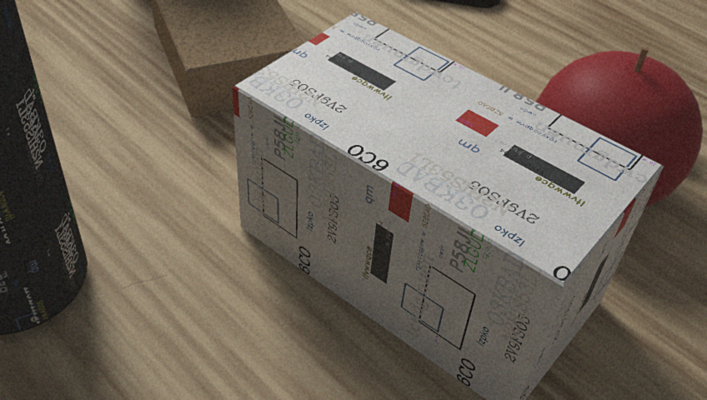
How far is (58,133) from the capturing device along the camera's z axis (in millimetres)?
353

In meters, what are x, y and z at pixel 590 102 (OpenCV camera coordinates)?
(0.091, -0.037, 0.300)

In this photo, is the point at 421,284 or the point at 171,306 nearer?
the point at 421,284

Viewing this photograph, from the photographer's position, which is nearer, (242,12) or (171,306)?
(171,306)

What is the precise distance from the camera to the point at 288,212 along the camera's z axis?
0.948 ft

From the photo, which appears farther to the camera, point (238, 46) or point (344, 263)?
point (238, 46)

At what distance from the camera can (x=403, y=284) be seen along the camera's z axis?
0.265 meters

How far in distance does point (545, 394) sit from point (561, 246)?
0.073 meters

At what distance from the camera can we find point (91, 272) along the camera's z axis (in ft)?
0.981

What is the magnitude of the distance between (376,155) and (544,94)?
0.350 feet

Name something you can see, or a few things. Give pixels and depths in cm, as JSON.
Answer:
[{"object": "box", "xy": [220, 45], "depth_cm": 36.1}]

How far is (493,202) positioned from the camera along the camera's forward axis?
0.236 m

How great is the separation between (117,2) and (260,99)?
20.7 centimetres

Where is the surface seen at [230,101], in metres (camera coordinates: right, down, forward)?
(-0.057, -0.046, 0.367)

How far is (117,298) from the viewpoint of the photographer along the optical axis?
291 mm

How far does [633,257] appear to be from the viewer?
321 mm

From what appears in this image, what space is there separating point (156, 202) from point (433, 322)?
0.132m

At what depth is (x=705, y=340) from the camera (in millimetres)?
294
